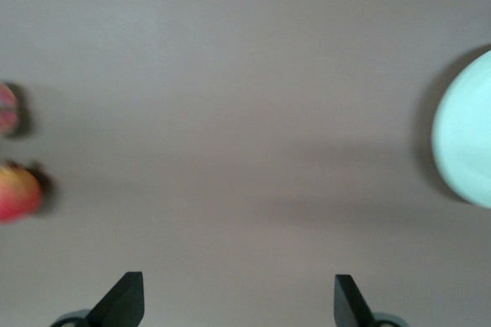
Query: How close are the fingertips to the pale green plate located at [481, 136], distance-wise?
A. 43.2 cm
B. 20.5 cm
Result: A
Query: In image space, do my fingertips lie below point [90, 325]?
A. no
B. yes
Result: A
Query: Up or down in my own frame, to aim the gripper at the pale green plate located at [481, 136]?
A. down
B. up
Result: B
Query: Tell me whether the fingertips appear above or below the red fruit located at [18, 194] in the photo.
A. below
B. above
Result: A
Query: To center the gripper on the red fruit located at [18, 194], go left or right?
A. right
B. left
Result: B
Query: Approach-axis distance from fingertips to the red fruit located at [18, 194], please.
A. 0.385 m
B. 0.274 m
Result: B
